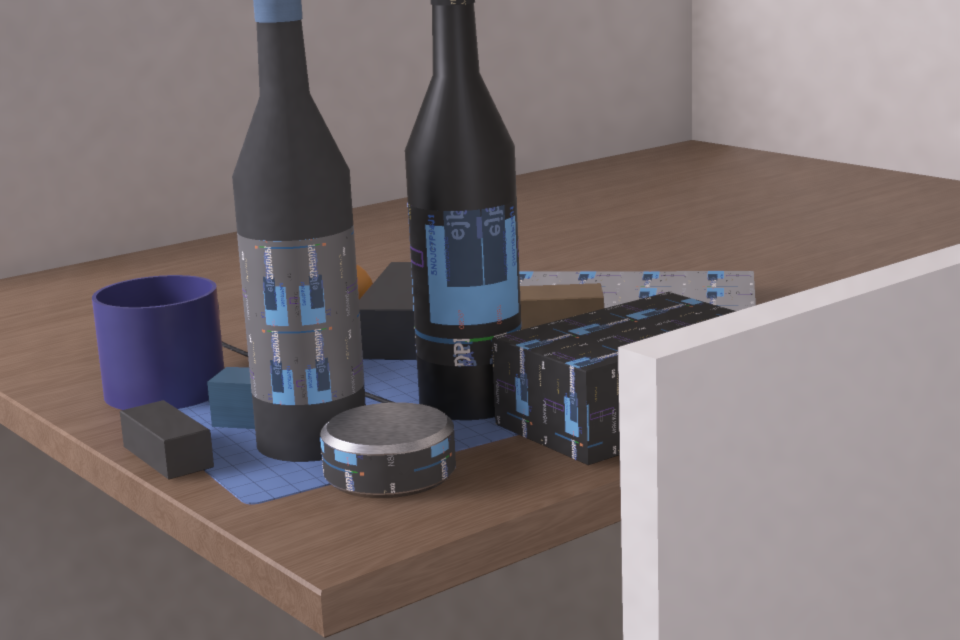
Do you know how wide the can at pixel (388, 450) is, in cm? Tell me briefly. 8.2 centimeters, roughly.
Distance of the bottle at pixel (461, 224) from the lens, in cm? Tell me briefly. Looks like 102.4 centimeters.
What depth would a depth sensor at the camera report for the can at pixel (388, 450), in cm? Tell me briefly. Approximately 92.8 centimeters.
